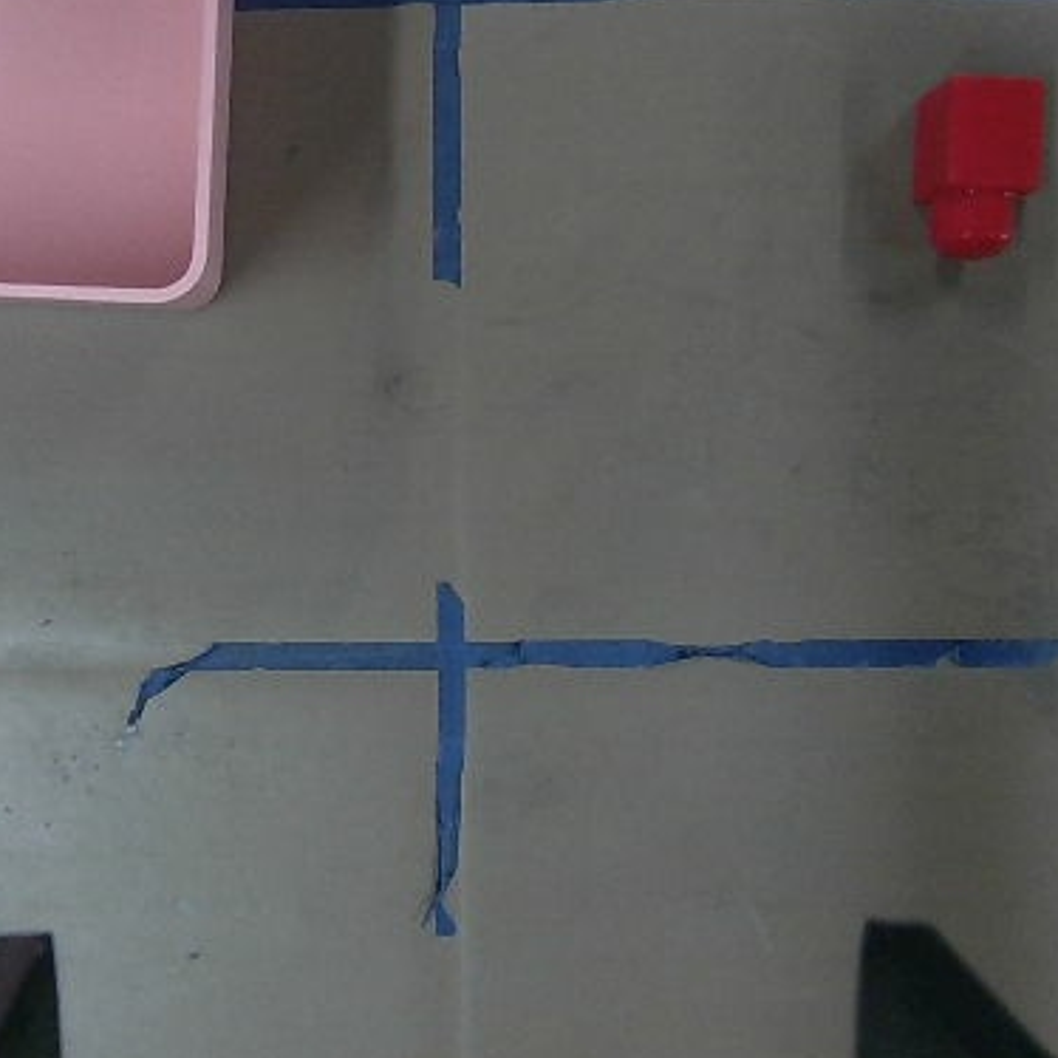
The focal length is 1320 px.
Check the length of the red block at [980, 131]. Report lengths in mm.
It measures roughly 60 millimeters.
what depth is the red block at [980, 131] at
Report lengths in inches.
I'd estimate 17.2 inches.
